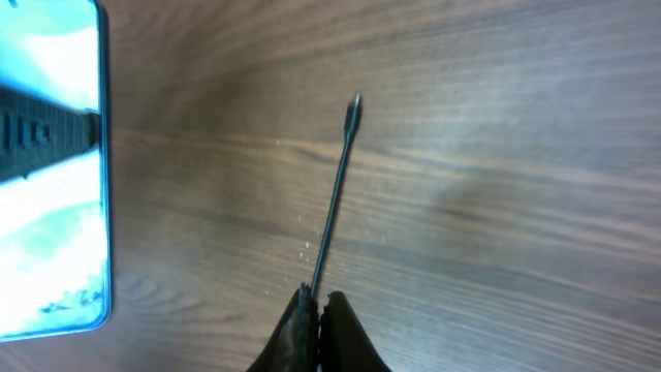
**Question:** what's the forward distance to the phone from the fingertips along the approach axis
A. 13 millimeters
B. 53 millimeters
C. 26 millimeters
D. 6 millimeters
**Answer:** B. 53 millimeters

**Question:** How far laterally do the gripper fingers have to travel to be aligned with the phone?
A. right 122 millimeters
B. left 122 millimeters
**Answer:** B. left 122 millimeters

